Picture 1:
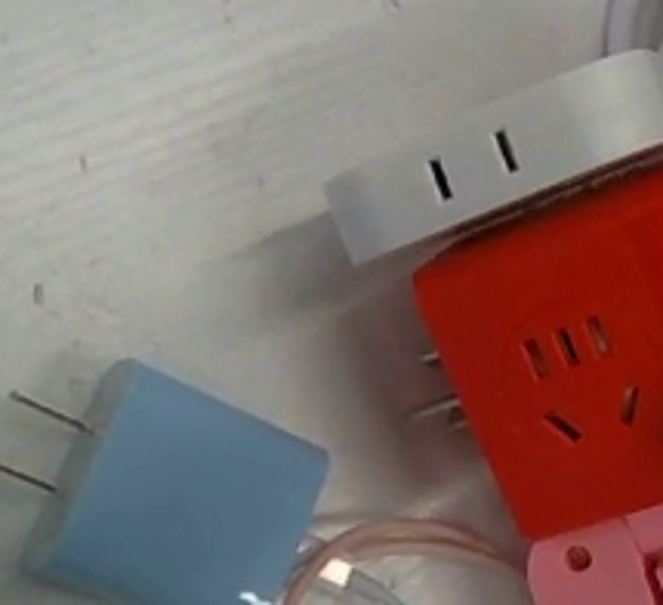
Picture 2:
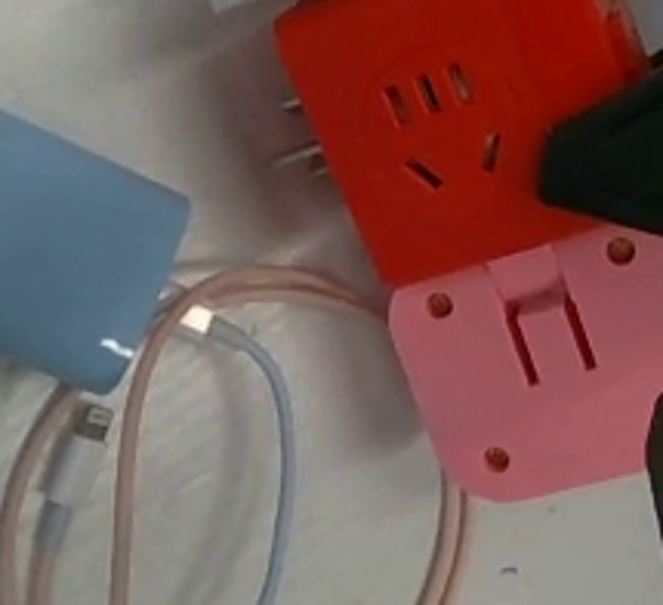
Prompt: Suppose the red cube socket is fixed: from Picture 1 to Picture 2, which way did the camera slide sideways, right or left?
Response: right

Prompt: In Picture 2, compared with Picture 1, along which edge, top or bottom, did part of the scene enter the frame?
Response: bottom

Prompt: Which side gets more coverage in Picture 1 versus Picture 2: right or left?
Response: left

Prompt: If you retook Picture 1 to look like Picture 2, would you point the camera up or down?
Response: down

